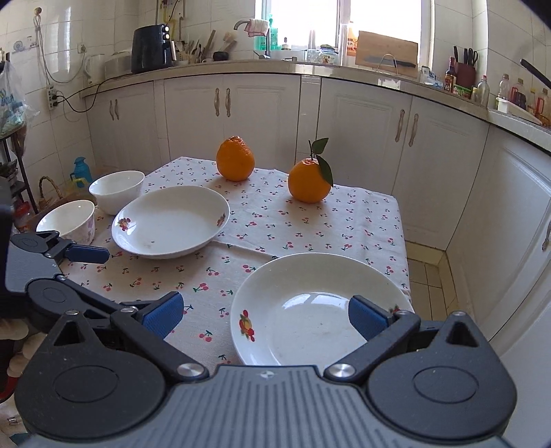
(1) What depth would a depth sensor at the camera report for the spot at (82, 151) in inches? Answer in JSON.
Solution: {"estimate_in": 60.1}
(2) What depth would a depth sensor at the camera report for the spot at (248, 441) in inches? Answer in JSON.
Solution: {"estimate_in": 1.3}
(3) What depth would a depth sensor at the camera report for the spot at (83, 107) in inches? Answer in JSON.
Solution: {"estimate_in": 53.9}
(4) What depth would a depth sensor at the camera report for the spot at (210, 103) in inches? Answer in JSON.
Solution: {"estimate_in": 44.6}
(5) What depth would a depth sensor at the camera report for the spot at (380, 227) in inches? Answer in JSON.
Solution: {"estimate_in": 16.8}
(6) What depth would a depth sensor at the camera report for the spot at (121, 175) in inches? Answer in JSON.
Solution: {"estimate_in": 17.7}
